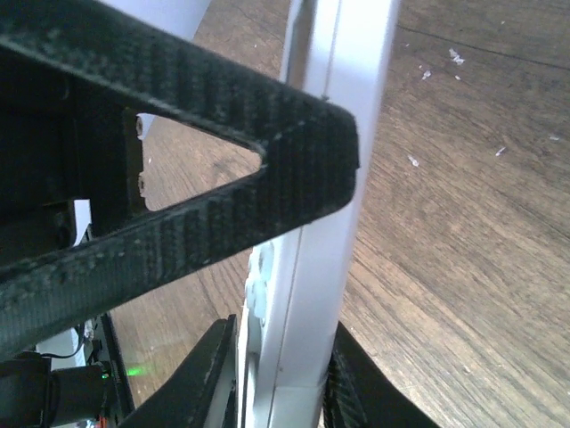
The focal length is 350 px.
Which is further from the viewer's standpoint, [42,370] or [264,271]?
[42,370]

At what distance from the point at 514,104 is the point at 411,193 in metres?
0.07

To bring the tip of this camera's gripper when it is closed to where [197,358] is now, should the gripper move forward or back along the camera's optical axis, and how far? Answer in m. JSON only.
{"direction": "back", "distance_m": 0.026}

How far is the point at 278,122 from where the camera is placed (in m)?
0.05

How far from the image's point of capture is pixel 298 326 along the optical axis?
66 mm

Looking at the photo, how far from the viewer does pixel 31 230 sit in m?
0.10

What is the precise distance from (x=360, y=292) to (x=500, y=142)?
12.3 cm

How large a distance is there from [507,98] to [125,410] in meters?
0.48

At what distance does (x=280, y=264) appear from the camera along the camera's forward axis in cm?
6.3

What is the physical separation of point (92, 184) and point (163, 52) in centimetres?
8.3

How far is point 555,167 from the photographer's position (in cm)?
17.4

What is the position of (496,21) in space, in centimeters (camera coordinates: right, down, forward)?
(12.9, -11.6, 20.8)

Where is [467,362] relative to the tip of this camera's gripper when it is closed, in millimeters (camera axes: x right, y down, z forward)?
(96, 45, 88)

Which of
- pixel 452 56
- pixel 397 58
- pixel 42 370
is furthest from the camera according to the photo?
pixel 42 370

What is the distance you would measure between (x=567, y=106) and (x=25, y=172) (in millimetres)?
235

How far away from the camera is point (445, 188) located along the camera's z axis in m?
0.21

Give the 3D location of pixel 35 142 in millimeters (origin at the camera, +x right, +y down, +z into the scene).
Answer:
(-71, -21, 99)

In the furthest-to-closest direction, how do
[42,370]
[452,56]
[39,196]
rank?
[42,370] → [452,56] → [39,196]

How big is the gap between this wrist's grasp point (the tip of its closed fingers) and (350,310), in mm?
151

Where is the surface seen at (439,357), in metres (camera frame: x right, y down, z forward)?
(0.087, 0.080, 0.193)

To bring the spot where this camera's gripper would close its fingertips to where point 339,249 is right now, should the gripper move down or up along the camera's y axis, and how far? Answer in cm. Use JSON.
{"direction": "up", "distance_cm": 2.8}

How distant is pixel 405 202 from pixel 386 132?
0.06 m

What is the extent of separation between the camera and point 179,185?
43.3 centimetres

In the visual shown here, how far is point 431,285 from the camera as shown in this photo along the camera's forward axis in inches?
8.03

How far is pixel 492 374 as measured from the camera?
174 millimetres

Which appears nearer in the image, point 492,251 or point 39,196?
point 39,196

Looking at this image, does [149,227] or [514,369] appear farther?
[514,369]
